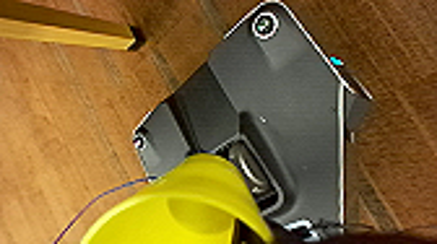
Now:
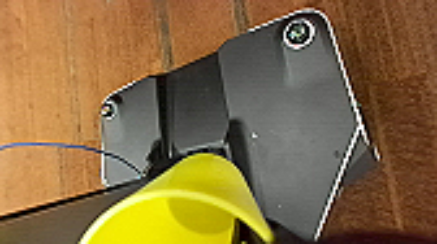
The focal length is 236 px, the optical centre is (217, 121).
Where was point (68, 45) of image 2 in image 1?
[98, 128]
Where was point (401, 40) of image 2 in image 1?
[411, 41]
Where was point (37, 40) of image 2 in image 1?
[69, 130]
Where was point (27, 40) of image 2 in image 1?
[60, 133]
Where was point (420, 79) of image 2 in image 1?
out of view
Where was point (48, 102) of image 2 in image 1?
[100, 181]
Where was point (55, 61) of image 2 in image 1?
[92, 144]
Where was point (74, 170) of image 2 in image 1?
hidden
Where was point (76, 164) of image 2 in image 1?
hidden
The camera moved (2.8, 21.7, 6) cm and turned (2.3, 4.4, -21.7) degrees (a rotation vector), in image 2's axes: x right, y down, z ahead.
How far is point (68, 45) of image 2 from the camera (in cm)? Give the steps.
In image 1: (98, 128)
Lens distortion: small
Without the rotation = (98, 128) rotated by (-2.3, -4.4, 21.7) degrees = (79, 88)
Parallax in y = 88 − 45 = 43 px
Pixels from centre = 88 − 121 = -33 px
Depth = (focal length × move down − pixels from centre × move ahead) / parallax = (236 × 21.7 − (-33) × 6) / 43 = (5121.2 − (-198)) / 43 = 5319.2 / 43 = 123.7 cm
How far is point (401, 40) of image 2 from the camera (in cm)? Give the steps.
In image 1: (411, 41)
Lens distortion: small
Without the rotation = (411, 41) rotated by (-2.3, -4.4, 21.7) degrees = (394, 124)
Parallax in y = 124 − 40 = 84 px
Pixels from centre = 124 − 121 = 3 px
Depth = (focal length × move down − pixels from centre × move ahead) / parallax = (236 × 21.7 − 3 × 6) / 84 = (5121.2 − 18) / 84 = 5103.2 / 84 = 60.8 cm
